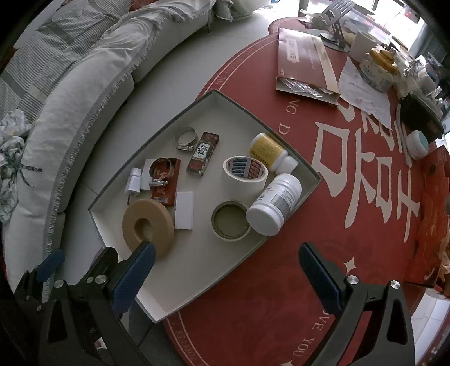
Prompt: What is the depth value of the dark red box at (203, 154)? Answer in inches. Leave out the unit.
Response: 9.3

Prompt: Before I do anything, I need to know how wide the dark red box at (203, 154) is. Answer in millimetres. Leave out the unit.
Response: 25

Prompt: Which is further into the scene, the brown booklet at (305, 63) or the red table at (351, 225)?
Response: brown booklet

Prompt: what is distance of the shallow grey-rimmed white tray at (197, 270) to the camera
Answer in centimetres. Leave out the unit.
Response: 21.1

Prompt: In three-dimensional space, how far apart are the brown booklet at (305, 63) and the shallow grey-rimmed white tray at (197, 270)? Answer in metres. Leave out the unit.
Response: 0.419

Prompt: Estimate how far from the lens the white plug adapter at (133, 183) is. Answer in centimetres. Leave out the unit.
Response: 22.4

